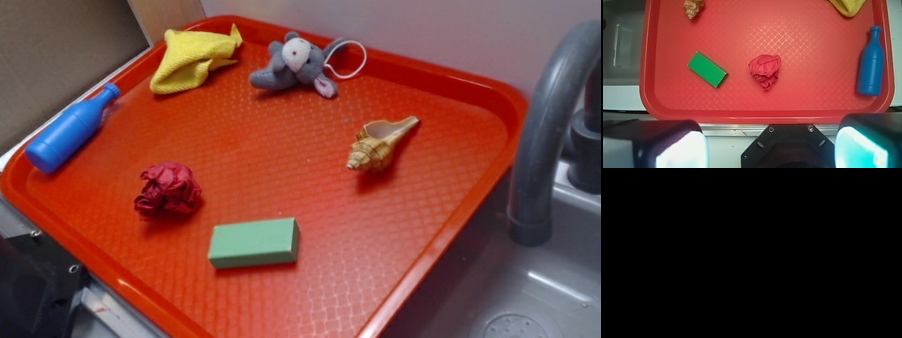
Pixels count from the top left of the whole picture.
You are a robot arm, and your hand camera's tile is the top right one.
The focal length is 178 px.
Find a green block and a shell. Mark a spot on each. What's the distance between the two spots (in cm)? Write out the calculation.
Green block: at (707, 69), depth ≈ 28.8 cm
Shell: at (693, 1), depth ≈ 28.4 cm
Offset in the image plane ≈ 11.5 cm
Depth offset = 28.8 − 28.4 = 0.4 cm
Distance = √(offset in the image plane² + depth offset²) = √(11.5² + 0.4²) = 11.5 cm
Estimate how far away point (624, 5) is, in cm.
32.7
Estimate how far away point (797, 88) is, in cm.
29.5
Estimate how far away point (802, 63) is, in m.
0.298
